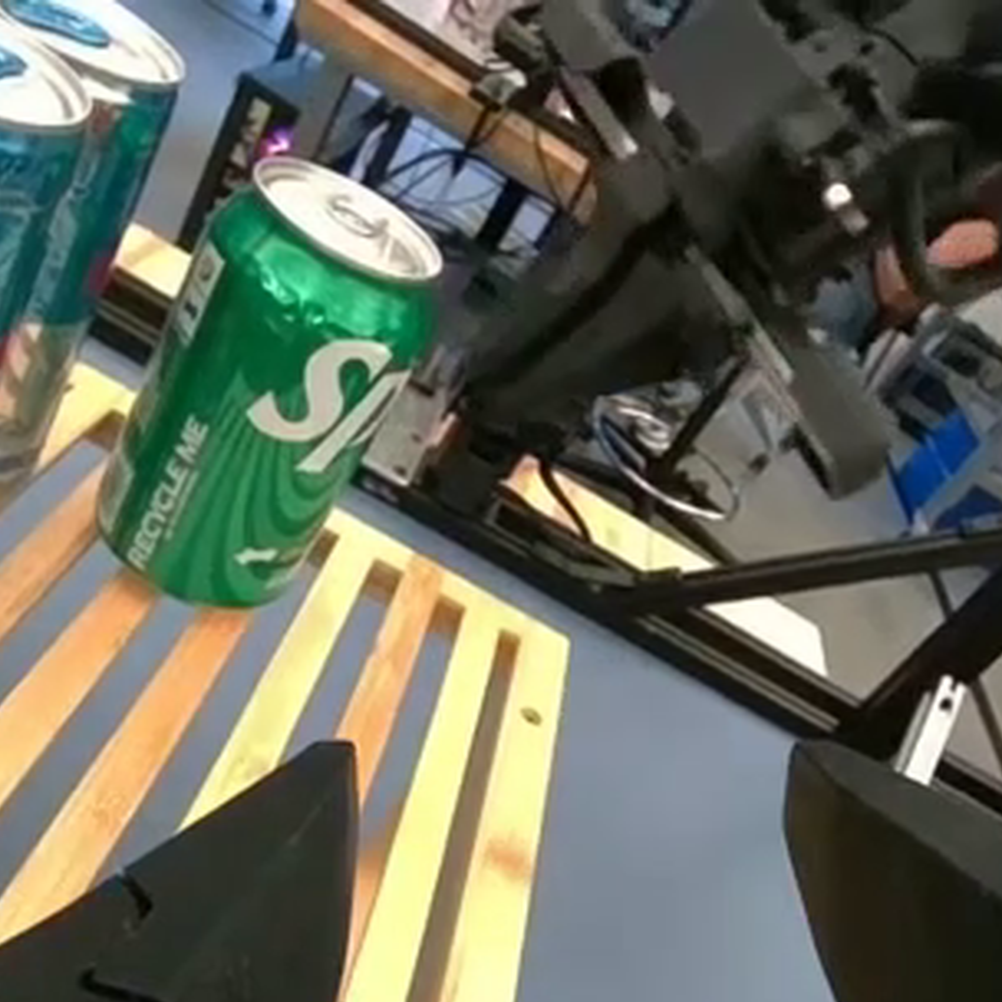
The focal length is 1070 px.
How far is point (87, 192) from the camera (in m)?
0.244
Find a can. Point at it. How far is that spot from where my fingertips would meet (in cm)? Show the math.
Where the fingertips would meet: at (574, 790), depth ≈ 11.0 cm
Can: at (262, 390), depth ≈ 26.8 cm
Ahead = object depth - fingertip depth = 26.8 - 11.0 = 15.8 cm
Right of the fingertips ≈ -6.4 cm
Down from the fingertips ≈ -7.3 cm
Total distance = √(ahead² + right² + down²) = √(15.8² + (-6.4)² + (-7.3)²) = 18.5 cm
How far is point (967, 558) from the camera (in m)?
0.728
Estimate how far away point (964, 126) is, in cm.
32.8
